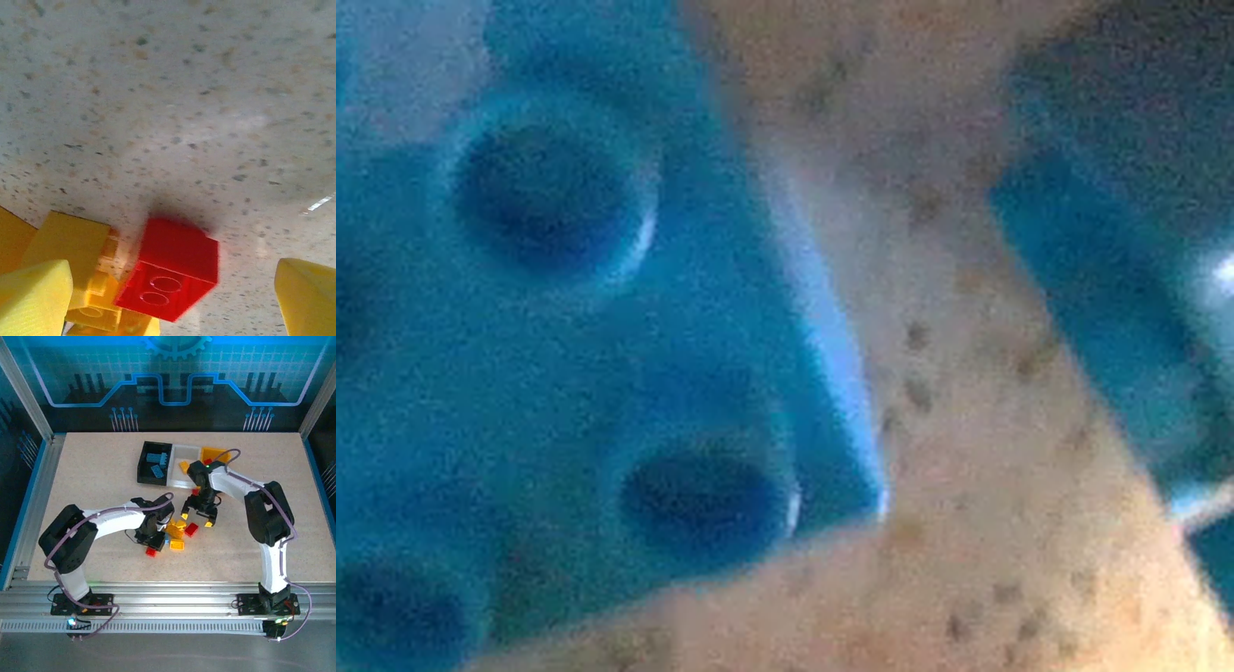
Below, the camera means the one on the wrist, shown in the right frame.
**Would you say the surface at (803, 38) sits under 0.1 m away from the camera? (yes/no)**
yes

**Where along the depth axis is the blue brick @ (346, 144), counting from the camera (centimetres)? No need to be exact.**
About 5 cm.

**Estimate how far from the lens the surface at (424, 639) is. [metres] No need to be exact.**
The camera is 0.06 m from the surface at (424, 639).

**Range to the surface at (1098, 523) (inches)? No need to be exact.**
3 in, roughly.

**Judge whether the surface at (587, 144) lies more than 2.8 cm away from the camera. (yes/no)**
yes

